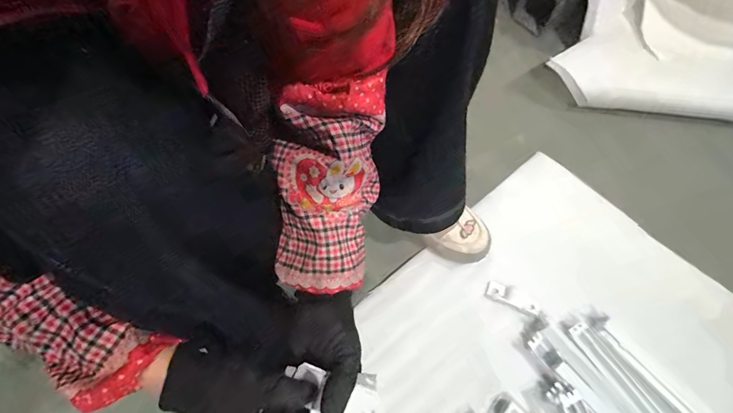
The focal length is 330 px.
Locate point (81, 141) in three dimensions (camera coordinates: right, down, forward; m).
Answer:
(-0.239, -0.054, 0.276)

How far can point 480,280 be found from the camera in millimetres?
577

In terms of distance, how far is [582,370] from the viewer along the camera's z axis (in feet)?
1.64

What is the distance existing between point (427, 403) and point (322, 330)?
303 mm

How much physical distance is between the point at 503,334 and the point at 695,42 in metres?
0.85

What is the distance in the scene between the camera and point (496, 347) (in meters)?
0.54

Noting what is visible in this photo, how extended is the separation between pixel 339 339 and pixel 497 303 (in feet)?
1.18

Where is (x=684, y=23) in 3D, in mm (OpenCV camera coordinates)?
(758, -435, 783)

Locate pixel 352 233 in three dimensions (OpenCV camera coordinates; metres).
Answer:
(-0.014, 0.027, 0.327)

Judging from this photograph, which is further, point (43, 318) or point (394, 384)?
point (394, 384)

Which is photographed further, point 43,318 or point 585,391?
point 585,391

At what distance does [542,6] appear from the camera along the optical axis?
32.10 inches

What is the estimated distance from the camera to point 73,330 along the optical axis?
0.25 m

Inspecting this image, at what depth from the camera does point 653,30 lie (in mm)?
833

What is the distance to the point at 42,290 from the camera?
9.93 inches

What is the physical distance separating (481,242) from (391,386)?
279 millimetres

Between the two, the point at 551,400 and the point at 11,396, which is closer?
the point at 551,400

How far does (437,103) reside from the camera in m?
0.38

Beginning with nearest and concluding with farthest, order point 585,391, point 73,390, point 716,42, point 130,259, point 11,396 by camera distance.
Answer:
1. point 73,390
2. point 130,259
3. point 585,391
4. point 11,396
5. point 716,42

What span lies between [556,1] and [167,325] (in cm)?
98.8

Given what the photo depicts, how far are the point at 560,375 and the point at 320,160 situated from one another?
1.616ft

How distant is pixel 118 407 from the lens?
64.5 cm

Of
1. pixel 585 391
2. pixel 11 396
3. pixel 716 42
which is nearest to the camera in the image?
pixel 585 391
